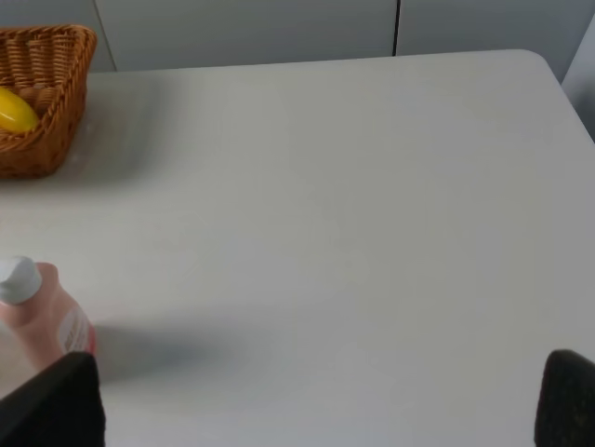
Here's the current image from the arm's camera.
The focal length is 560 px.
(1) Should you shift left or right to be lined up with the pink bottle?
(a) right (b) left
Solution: (b)
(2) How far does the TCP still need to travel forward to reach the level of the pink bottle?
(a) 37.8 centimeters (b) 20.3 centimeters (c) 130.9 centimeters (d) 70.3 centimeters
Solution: (b)
